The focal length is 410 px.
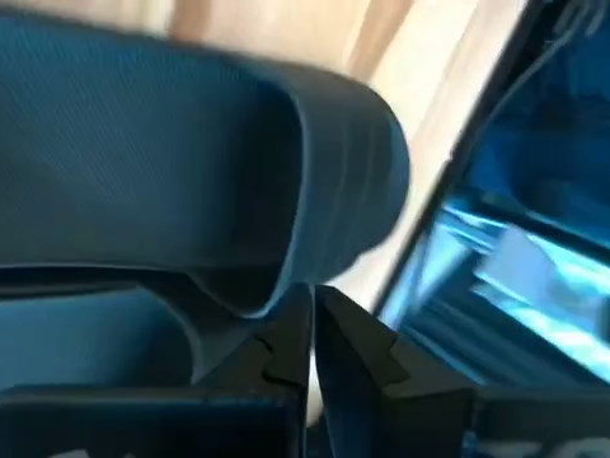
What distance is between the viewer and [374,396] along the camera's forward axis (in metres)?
0.062

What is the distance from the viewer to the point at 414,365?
0.212 ft

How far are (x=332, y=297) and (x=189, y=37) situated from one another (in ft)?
0.399

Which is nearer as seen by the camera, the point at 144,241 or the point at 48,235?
the point at 48,235

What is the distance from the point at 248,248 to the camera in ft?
0.619

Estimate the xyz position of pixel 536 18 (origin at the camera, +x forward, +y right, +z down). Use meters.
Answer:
(0.307, 0.168, -0.152)

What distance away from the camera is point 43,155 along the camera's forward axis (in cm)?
12.4

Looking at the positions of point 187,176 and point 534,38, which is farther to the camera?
point 534,38

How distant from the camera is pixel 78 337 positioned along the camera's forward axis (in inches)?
6.29

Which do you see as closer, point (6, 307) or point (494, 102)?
point (6, 307)

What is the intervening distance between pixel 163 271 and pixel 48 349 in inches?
2.07

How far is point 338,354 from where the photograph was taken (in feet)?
0.257

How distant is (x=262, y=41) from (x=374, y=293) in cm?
22.6

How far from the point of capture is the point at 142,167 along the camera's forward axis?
0.147 metres

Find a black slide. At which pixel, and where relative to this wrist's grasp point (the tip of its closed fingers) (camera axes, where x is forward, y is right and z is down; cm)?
(126, 166), offset (3.2, -6.7, -4.2)

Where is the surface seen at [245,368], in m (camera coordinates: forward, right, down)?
(0.061, -0.009, 0.021)

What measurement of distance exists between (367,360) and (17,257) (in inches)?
4.99

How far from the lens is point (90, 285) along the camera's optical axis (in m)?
0.152
